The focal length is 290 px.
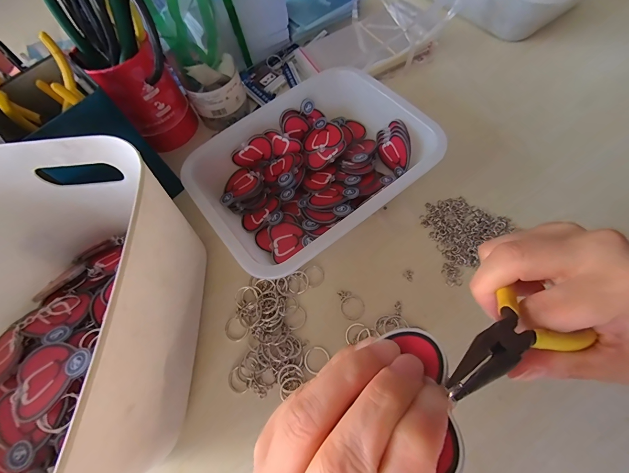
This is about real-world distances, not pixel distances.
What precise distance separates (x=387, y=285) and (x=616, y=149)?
0.45m

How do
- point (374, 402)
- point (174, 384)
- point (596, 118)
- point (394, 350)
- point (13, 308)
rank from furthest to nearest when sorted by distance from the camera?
1. point (596, 118)
2. point (13, 308)
3. point (174, 384)
4. point (394, 350)
5. point (374, 402)

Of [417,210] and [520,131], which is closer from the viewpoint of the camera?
[417,210]

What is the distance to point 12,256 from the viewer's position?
0.27 metres

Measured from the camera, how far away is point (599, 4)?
16.66 inches

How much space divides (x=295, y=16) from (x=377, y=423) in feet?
1.84

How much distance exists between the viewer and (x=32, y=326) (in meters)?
0.24

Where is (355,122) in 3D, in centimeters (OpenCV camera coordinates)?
(5.4, -15.1, 38.3)

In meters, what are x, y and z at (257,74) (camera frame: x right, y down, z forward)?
(-0.088, -0.251, 0.448)

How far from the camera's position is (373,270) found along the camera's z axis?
1.024ft

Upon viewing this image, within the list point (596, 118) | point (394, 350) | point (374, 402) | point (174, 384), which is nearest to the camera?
point (374, 402)

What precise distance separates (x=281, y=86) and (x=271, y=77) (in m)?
0.02

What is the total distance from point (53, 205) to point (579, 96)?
0.71 metres

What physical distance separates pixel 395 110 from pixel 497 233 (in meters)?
0.18

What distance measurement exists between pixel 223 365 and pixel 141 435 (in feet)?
0.30

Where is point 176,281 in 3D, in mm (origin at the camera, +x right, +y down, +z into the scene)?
(-114, 37, 239)

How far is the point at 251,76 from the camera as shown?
450mm

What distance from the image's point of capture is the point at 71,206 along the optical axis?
0.28 meters

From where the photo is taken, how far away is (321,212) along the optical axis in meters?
0.31

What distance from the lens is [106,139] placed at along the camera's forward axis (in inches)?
8.59

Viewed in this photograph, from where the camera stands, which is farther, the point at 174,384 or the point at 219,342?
the point at 219,342

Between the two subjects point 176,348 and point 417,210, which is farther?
point 417,210

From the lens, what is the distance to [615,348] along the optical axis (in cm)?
13.4
